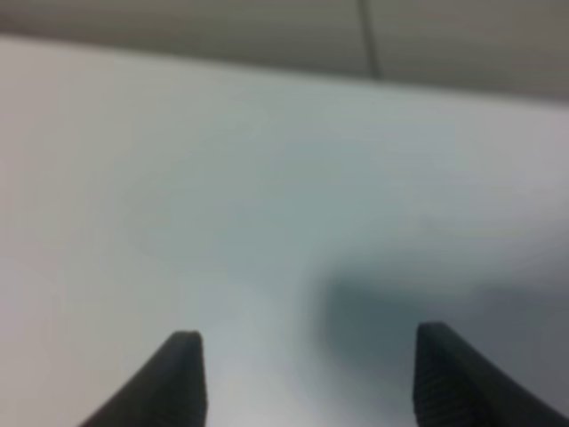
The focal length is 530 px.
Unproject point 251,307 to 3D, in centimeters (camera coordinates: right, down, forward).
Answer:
(-1.2, 3.2, 19.2)

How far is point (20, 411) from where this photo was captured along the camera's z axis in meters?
0.215

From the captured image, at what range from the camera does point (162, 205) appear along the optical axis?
21.2cm

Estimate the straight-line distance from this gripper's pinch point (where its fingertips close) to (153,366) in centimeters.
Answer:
3.6

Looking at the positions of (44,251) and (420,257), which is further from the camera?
(44,251)

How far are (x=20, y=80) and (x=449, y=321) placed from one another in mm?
213

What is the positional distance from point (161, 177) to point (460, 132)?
0.114 metres

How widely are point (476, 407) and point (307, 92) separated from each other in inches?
5.51

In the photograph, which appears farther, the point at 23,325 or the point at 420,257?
the point at 23,325

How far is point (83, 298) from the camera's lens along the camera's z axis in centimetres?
21.6

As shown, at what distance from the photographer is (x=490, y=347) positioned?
0.165m

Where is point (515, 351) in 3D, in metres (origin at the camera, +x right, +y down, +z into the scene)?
(0.069, 0.040, 0.162)

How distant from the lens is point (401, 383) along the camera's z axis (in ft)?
0.562

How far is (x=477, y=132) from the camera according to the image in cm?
17.7

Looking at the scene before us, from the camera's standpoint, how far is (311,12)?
23.9cm

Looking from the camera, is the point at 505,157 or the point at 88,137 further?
the point at 88,137

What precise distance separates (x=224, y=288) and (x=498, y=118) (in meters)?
0.111

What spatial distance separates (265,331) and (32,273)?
0.350 feet

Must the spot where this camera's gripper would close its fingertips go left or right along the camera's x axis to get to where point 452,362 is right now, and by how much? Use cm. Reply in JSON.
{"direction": "right", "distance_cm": 2.5}

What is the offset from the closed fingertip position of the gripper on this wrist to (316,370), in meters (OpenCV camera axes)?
(0.006, 0.021, 0.061)

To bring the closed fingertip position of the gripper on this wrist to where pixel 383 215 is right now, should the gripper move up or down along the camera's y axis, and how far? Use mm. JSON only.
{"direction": "up", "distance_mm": 31}

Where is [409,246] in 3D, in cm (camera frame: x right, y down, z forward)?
(4.2, 1.0, 17.8)

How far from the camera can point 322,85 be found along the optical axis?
0.653 feet

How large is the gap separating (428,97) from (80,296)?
6.04 inches

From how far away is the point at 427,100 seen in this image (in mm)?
185
